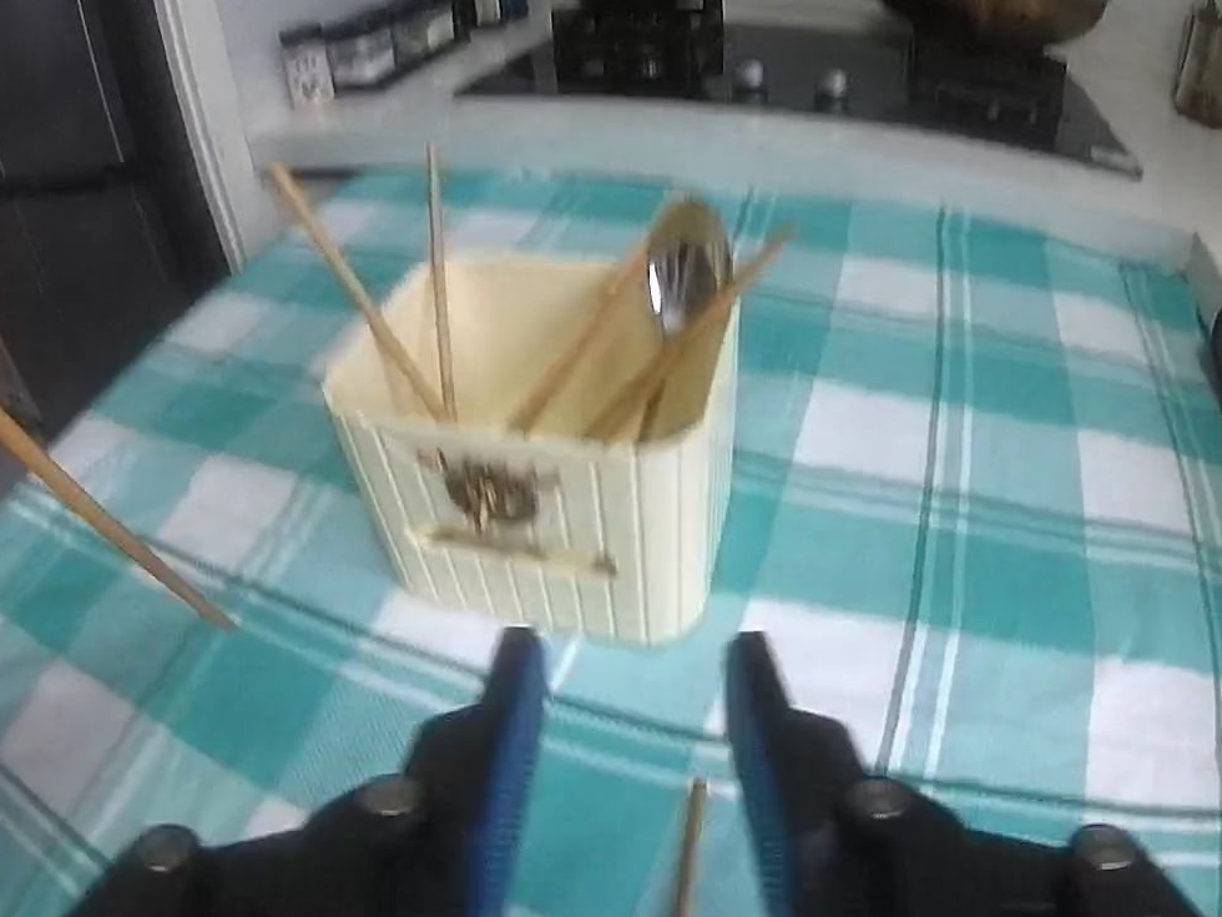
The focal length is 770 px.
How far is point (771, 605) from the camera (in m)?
0.36
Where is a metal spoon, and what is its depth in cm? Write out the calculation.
Position in the image: (688, 267)
Edge pixels: (647, 296), (721, 222)
Size in pixels = √((721 − 647)² + (296 − 222)²) = 105 px
Physical size ≈ 4.7 cm
Depth = focal length × physical size / size in pixels = 770 × 4.7 / 105 = 34.5 cm
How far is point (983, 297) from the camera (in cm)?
53.6
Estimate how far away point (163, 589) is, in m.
0.37
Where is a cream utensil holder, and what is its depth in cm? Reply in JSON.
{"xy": [556, 532], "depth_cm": 29.7}
